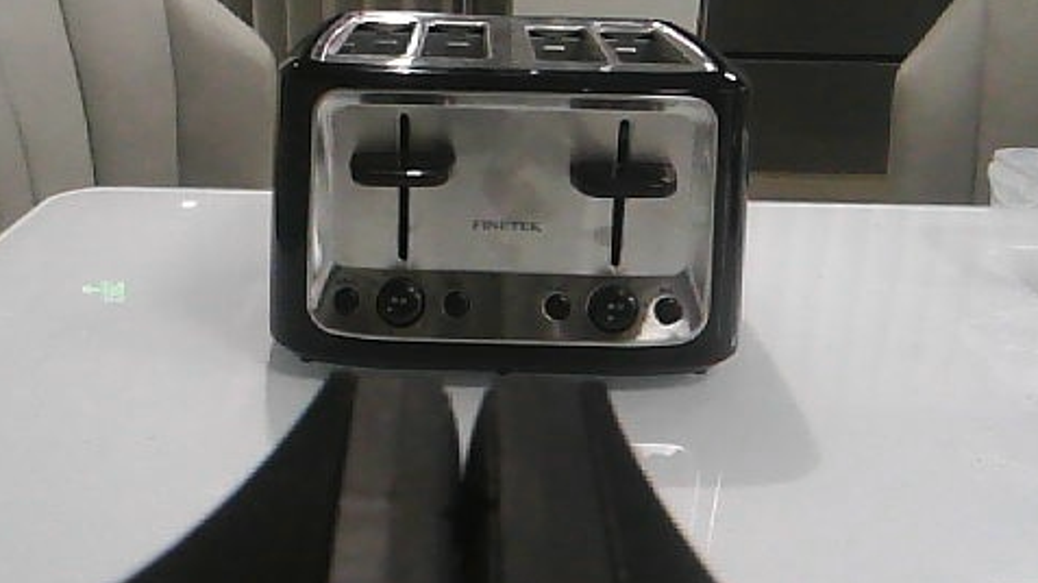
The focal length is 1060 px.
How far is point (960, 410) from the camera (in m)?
0.581
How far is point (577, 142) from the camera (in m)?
0.558
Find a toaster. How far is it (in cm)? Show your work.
Location: (512, 194)
Edge pixels: (274, 184), (744, 201)
Size in the image = √((744 − 274)² + (201 − 184)²) = 470 px
True size ≈ 25.1 cm
Distance from the camera = focal length × true size ÷ size in the image = 1060 × 25.1 ÷ 470 = 56.6 cm
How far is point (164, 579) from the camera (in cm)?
7.8
